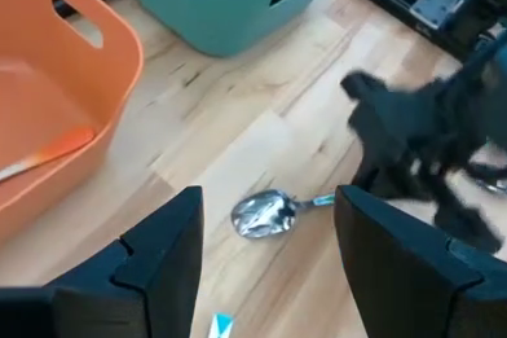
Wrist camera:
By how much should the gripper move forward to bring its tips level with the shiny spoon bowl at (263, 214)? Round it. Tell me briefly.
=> Looks like 0.23 m.
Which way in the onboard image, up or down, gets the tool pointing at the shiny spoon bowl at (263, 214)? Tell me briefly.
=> The gripper should go down.
